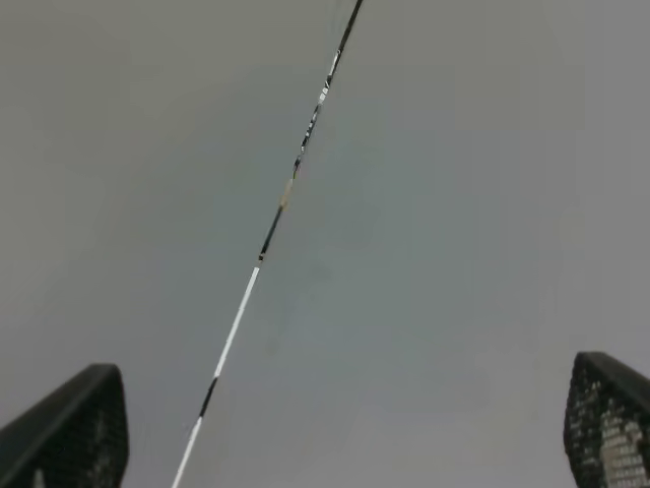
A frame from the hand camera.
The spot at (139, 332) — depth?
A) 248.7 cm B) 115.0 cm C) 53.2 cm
C
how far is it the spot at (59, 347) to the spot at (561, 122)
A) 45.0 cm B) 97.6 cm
A
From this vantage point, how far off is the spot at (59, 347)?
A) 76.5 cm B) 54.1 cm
B
